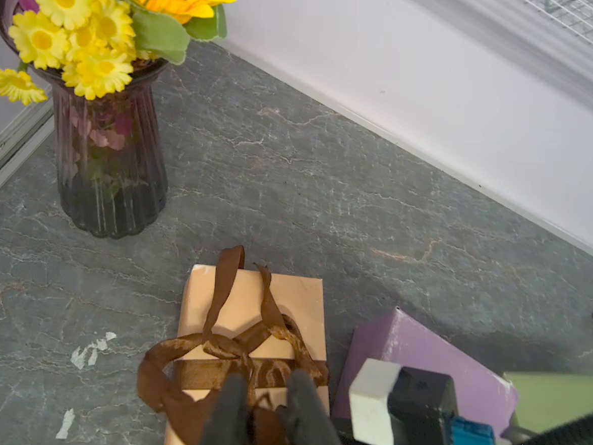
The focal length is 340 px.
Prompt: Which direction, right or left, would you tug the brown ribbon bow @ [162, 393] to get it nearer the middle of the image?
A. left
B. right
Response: B

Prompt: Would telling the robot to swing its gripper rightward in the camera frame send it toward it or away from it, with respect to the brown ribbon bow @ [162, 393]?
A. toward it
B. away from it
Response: B

